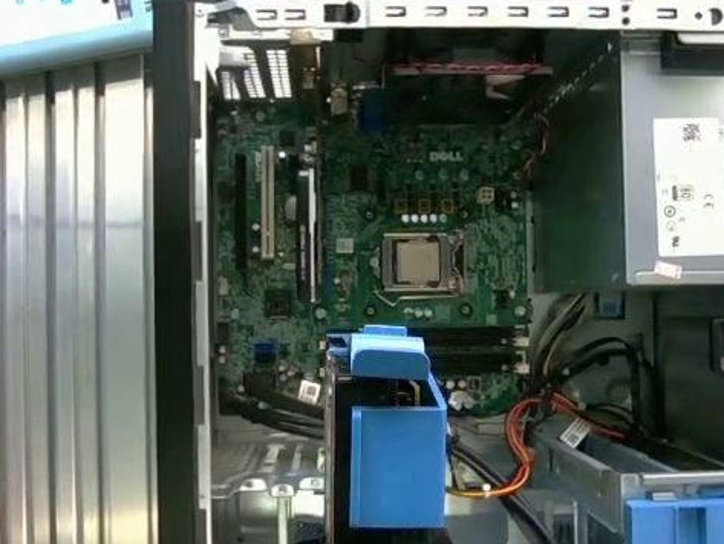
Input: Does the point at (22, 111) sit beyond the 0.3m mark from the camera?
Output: Yes.
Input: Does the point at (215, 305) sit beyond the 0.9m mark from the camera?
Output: No.
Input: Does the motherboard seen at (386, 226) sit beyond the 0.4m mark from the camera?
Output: Yes.
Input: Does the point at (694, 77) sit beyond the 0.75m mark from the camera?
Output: No.
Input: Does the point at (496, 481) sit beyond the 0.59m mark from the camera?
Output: No.
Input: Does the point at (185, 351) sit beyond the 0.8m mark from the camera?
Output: No.
